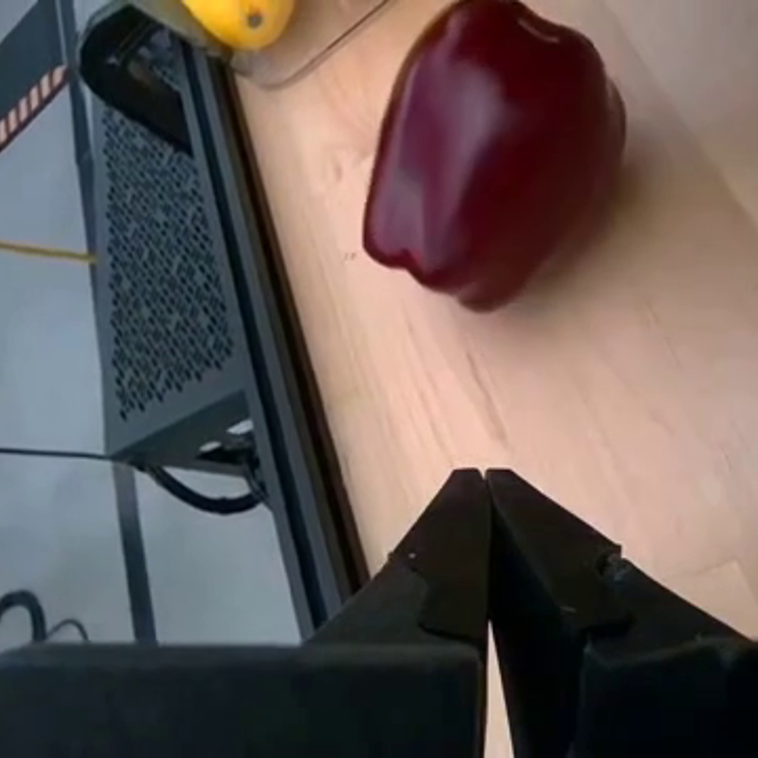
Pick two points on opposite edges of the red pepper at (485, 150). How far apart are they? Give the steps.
Real size ≈ 6.8 cm
Endpoints: (389, 102), (598, 207)
Apparent size = √((598 - 389)² + (207 - 102)²) = 234 px
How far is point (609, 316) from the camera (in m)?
0.213
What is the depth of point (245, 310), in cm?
27.3
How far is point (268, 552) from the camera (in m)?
1.341
